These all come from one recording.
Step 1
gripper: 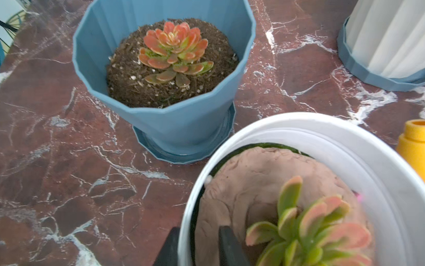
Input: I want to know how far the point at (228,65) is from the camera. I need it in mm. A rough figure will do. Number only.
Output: 159
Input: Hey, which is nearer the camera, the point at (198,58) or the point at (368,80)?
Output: point at (198,58)
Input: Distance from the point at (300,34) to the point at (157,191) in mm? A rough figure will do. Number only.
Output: 310
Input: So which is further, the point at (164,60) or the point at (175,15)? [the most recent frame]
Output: point at (175,15)
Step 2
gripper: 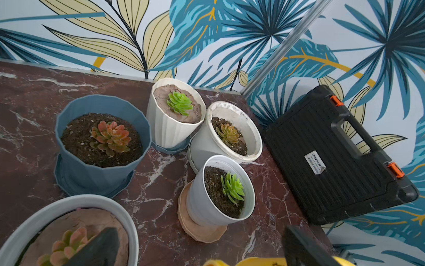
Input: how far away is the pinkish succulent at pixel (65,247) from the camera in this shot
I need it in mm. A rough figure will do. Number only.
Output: 173
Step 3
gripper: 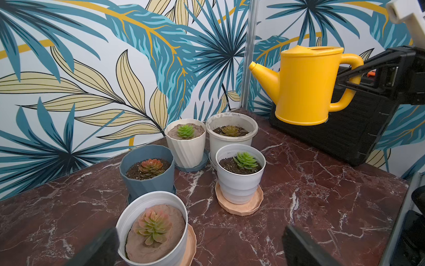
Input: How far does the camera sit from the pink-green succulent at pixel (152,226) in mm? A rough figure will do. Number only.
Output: 303
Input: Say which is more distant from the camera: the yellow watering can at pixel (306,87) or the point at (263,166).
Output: point at (263,166)
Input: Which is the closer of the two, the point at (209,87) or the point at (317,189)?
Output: point at (317,189)
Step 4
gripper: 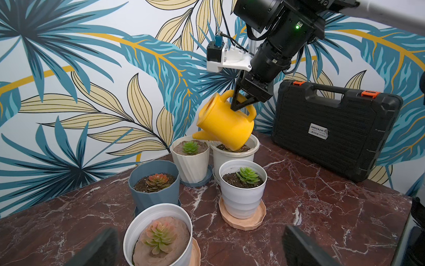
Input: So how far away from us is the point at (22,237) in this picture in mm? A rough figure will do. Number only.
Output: 423
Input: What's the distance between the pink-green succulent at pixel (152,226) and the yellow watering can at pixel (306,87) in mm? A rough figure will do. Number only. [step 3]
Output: 354
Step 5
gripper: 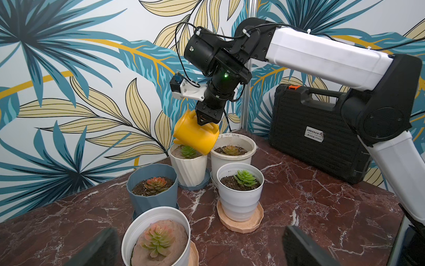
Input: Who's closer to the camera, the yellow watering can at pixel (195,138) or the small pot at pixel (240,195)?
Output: small pot
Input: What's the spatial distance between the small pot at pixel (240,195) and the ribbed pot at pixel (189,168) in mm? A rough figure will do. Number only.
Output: 197
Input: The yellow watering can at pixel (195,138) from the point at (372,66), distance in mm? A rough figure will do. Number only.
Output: 390
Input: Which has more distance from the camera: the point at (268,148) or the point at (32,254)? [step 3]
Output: point at (268,148)
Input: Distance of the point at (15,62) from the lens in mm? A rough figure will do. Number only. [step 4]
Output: 425
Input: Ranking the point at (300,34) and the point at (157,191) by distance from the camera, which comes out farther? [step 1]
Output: point at (300,34)
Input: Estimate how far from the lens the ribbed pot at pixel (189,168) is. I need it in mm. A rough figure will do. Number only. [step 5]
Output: 567
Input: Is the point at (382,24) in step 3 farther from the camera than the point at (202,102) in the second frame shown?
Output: Yes
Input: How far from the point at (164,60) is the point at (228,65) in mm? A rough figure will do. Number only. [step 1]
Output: 58
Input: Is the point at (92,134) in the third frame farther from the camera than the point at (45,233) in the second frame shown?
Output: Yes
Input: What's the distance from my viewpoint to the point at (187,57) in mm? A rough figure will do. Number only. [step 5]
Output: 361
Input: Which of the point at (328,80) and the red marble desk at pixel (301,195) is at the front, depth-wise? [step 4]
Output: red marble desk at pixel (301,195)
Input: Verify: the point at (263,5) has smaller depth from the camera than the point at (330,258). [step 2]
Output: No
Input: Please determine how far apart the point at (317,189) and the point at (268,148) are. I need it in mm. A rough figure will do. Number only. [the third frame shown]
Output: 220
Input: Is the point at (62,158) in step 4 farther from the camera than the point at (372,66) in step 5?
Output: Yes
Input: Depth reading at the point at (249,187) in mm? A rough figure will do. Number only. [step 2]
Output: 389
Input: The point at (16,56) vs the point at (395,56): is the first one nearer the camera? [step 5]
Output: No
